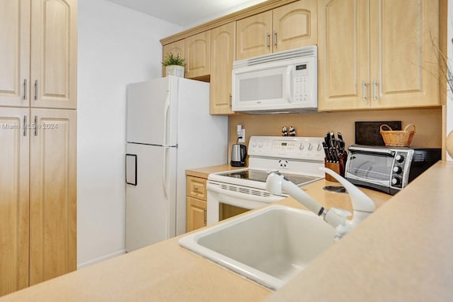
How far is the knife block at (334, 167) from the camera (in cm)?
196.6
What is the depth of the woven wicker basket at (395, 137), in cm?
178.2
